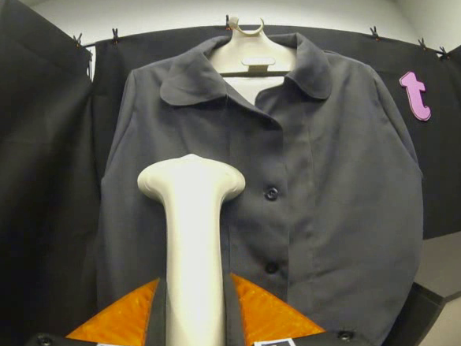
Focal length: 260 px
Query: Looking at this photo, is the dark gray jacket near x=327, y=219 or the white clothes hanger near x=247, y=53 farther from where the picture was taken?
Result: white clothes hanger
